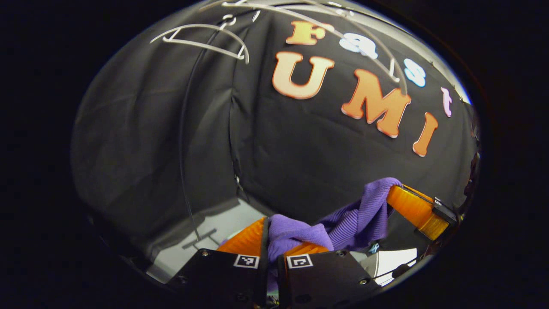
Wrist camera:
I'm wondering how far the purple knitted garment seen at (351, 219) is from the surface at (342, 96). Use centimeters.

58.7

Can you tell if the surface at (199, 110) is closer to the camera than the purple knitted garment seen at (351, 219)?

Nope.

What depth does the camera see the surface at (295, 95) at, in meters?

0.602

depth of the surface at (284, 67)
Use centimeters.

56.4

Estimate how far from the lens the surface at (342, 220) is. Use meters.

0.120

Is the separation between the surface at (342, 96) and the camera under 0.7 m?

Yep.

